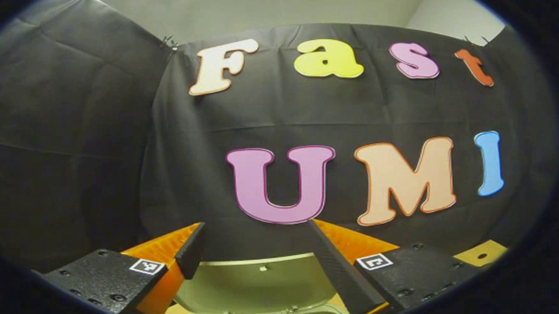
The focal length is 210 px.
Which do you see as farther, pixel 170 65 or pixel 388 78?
pixel 170 65

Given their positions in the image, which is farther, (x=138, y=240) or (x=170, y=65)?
(x=170, y=65)

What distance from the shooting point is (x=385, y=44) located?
578 millimetres

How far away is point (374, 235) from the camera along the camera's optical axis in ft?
1.67

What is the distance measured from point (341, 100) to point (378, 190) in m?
0.32

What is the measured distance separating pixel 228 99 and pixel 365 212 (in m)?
0.59

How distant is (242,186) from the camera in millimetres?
601

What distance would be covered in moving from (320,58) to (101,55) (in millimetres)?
776

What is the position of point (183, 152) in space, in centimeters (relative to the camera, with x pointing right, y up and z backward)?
(-33.9, 1.4, -65.7)

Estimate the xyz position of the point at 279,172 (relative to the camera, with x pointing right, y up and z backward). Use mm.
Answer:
(2, -50, -575)

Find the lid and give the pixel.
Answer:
(258,284)

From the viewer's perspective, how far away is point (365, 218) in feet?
1.69

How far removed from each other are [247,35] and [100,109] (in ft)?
2.36

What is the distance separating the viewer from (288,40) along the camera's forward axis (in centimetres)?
69.5

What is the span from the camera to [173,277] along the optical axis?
2.91 inches

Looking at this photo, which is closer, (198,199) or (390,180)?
(390,180)

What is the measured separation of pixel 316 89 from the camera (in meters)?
0.60

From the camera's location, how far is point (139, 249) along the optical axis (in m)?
0.08
